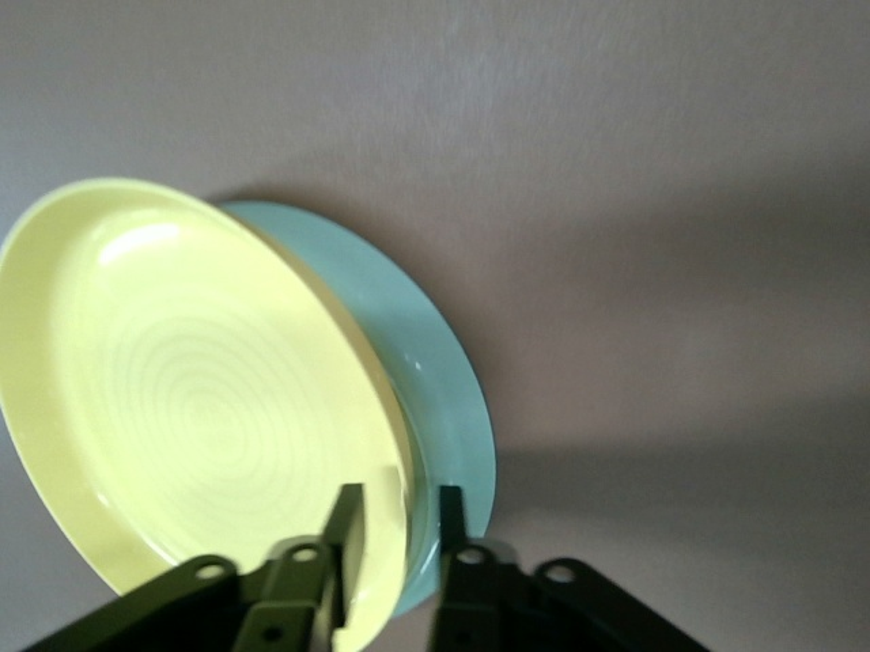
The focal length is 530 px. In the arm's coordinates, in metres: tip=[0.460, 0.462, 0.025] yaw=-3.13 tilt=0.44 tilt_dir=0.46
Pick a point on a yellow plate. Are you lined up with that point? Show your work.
Yellow plate: pixel (195, 394)
Going straight down, the gripper lands at: (403, 519)
Error right in the picture ≈ -0.096 m
Error up in the picture ≈ 0.022 m
Picture right, in the arm's axes = (cos(yaw), sin(yaw)) = (cos(-3.13), sin(-3.13)) = (-1.000, -0.012)
Picture up, in the arm's axes = (-sin(yaw), cos(yaw)) = (0.012, -1.000)
Move = error right × picture right + error up × picture up = -0.096 × (-1.000, -0.012) + 0.022 × (0.012, -1.000) = (0.096, -0.021) m
Target = tip + move = (0.460, 0.462) + (0.096, -0.021) = (0.556, 0.441) m
Length of the move = √(0.096² + (-0.021)²) = 0.098 m
Lined up (within 0.02 m)? 0.098 ≥ 0.02, so no
